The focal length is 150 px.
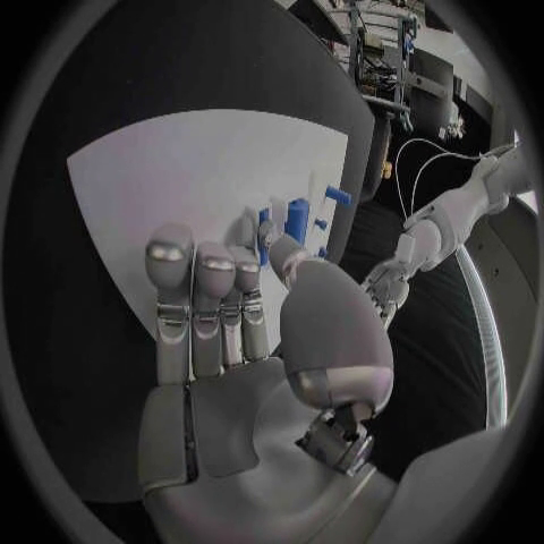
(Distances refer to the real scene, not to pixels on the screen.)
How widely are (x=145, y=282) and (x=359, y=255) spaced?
1.568 meters

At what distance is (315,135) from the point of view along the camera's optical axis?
0.156 meters

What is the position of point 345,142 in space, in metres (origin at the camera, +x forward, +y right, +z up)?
(0.231, 0.151, 0.200)

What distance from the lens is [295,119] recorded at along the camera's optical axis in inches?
4.84

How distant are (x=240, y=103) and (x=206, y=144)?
3.7 centimetres

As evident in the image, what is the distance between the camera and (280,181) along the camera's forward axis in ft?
0.473

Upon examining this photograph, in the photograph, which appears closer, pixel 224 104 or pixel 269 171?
pixel 224 104

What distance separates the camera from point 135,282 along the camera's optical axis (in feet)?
0.251

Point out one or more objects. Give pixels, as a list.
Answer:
- bar [263, 227]

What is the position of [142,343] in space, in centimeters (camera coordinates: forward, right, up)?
(9.4, -10.4, -4.9)

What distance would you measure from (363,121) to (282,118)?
0.372 metres

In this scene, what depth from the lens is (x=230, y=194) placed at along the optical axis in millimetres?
109

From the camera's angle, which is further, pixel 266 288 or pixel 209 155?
pixel 266 288

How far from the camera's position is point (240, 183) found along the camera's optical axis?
112mm

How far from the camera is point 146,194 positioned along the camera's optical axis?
0.066 meters

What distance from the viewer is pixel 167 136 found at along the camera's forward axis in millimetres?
61

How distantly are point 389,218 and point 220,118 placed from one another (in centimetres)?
274.1

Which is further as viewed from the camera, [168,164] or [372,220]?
[372,220]
